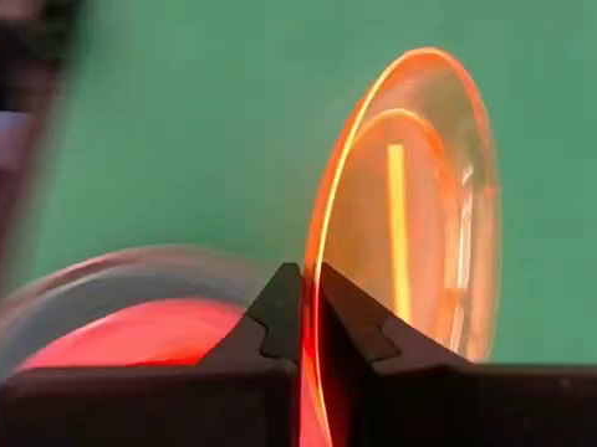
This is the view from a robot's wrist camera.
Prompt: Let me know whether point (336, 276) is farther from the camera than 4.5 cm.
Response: Yes.

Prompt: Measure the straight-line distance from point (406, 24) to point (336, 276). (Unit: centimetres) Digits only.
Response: 26

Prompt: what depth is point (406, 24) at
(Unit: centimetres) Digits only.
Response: 29

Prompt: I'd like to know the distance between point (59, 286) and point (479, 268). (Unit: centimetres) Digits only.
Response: 27

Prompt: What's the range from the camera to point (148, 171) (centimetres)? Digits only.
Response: 25

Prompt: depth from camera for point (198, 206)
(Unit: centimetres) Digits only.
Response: 25

